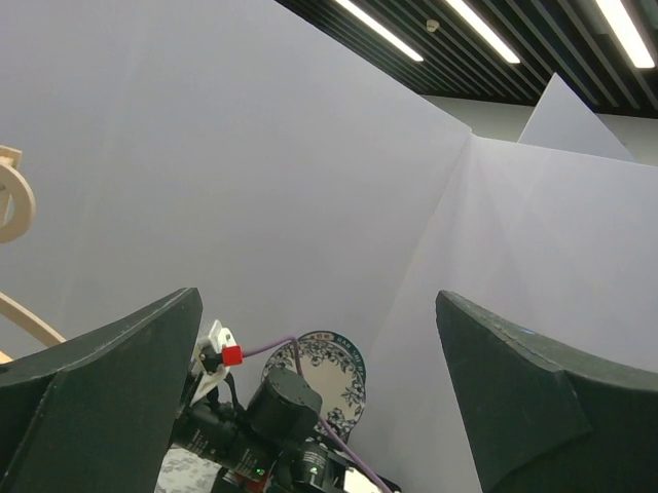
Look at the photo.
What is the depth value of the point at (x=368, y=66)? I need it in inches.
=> Close to 34.5 inches.
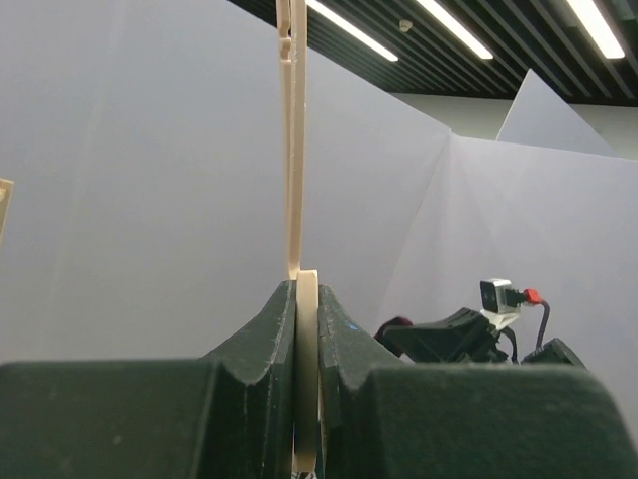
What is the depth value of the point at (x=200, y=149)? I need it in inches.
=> Close to 29.4 inches.
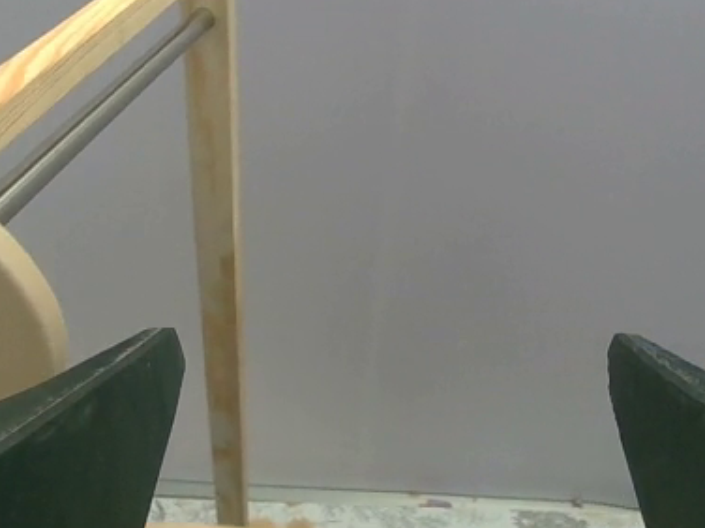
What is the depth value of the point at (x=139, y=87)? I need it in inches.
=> Close to 11.2 inches.
